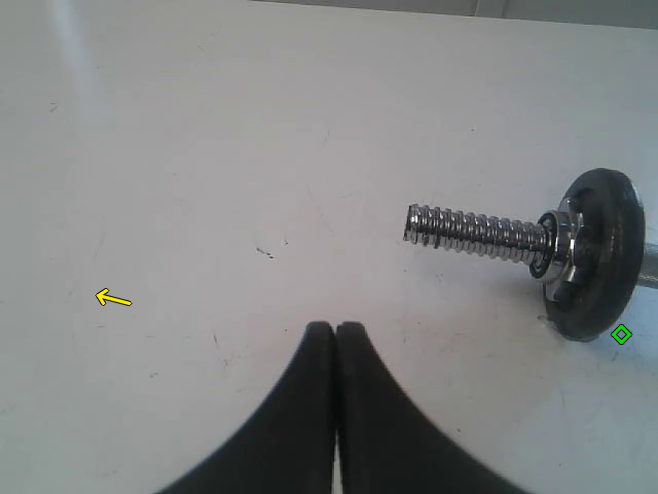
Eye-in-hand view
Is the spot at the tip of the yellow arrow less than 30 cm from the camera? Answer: yes
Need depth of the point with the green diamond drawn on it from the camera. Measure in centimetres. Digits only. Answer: 28.1
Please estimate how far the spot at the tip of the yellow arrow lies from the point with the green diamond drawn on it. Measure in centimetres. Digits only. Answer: 28.0
